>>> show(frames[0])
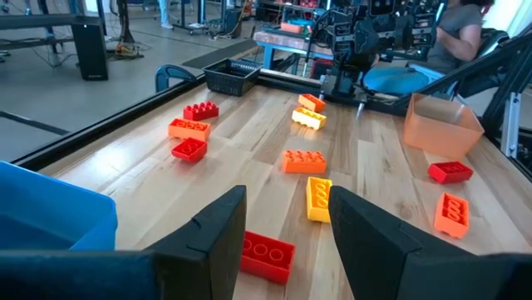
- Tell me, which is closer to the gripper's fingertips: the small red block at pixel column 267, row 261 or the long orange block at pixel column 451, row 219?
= small red block
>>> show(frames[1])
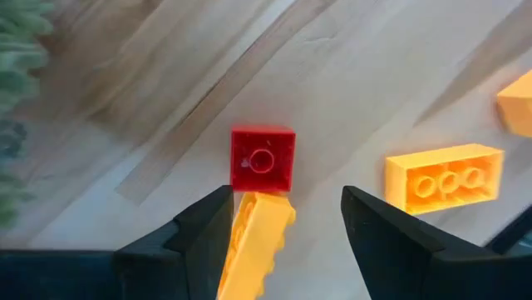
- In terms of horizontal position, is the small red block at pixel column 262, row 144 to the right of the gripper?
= No.
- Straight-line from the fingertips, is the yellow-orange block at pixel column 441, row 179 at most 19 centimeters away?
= Yes.
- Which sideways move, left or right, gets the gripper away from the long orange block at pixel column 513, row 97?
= left
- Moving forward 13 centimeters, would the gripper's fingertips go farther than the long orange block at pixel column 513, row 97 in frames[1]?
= Yes.
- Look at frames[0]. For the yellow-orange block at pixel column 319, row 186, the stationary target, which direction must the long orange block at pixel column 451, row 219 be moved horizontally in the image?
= left
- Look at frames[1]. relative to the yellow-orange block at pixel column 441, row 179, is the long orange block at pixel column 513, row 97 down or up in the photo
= up
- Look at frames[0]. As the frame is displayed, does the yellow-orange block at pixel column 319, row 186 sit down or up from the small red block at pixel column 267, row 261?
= up
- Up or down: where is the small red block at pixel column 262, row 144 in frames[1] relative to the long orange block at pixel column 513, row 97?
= down
